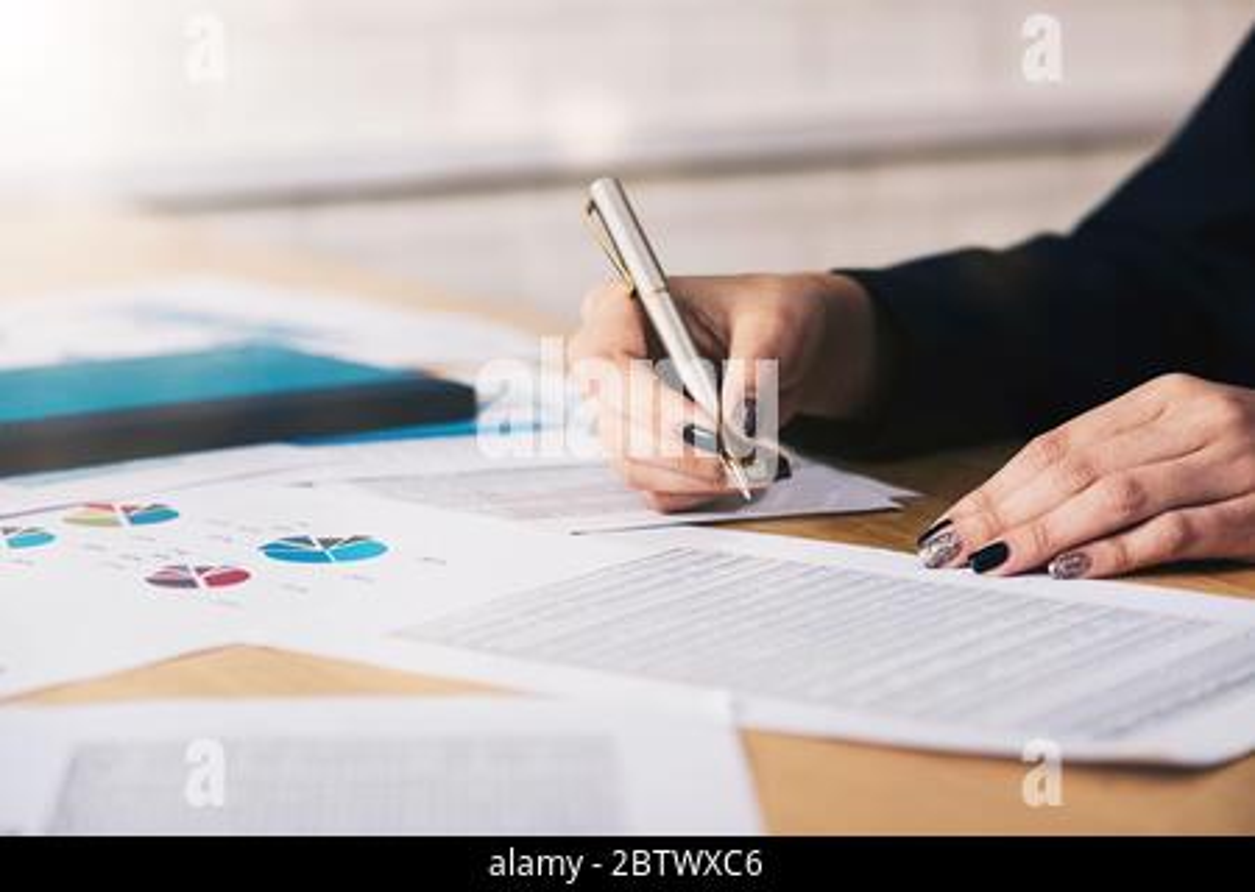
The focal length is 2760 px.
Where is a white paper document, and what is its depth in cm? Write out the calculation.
Position in the image: (570, 483)
Edge pixels: (297, 472), (910, 494)
Size in the image = sqrt((910 - 297)**2 + (494 - 472)**2) = 613 px
Real size ~ 24.6 cm
Distance from the camera = focal length * real size / size in the image = 2760 * 24.6 / 613 = 110.8 cm
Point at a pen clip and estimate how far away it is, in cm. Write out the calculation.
Position in the image: (606, 243)
Edge pixels: (587, 204), (634, 288)
Size in the image = sqrt((634 - 587)**2 + (288 - 204)**2) = 96 px
Real size ~ 3.8 cm
Distance from the camera = focal length * real size / size in the image = 2760 * 3.8 / 96 = 109.2 cm
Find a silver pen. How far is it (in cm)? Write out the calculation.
Position in the image: (662, 313)
Edge pixels: (595, 182), (751, 497)
Size in the image = sqrt((751 - 595)**2 + (497 - 182)**2) = 352 px
Real size ~ 13.7 cm
Distance from the camera = focal length * real size / size in the image = 2760 * 13.7 / 352 = 107.4 cm
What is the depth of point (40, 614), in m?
0.931
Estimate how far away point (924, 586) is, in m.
0.951
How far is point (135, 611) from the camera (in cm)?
93.3
